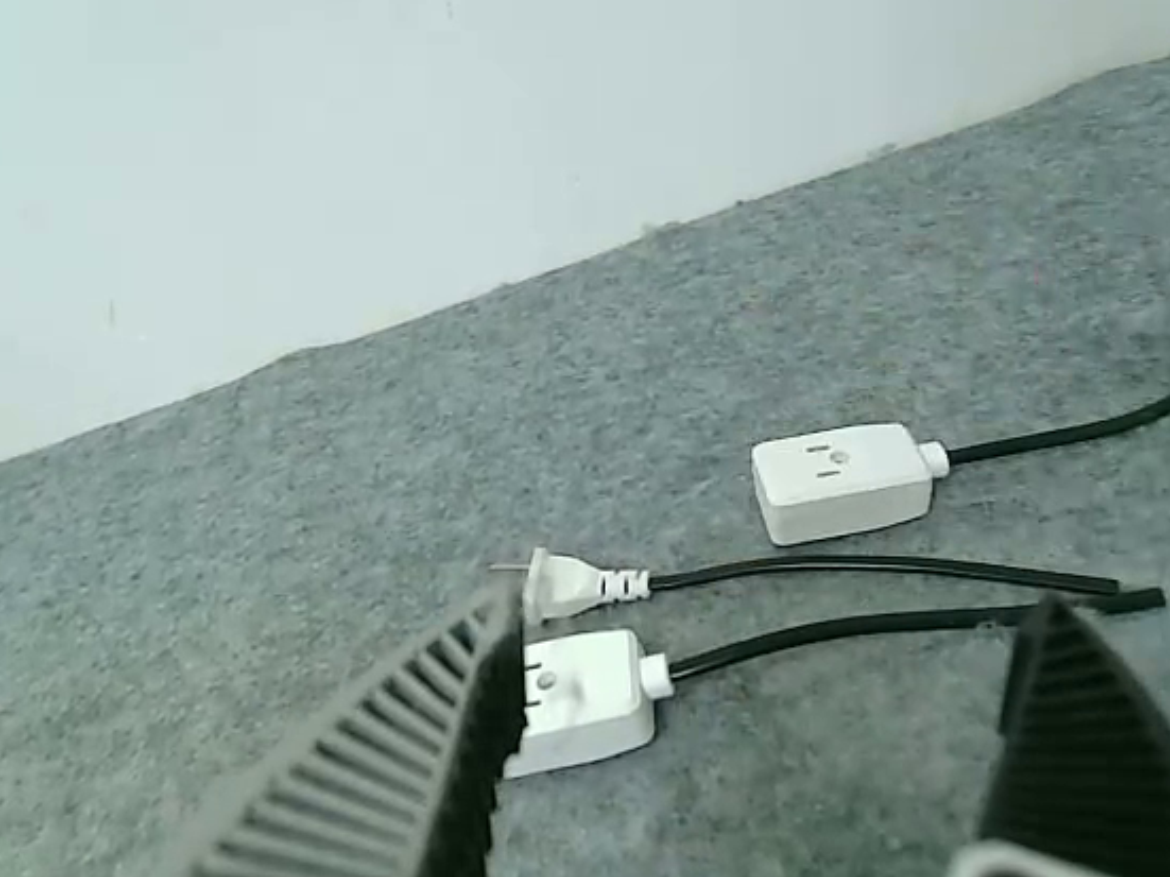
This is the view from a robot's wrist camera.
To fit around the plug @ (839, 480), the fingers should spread 3.2 cm.
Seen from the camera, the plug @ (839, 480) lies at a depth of 28.1 cm.
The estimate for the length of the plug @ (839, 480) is 5.8 cm.
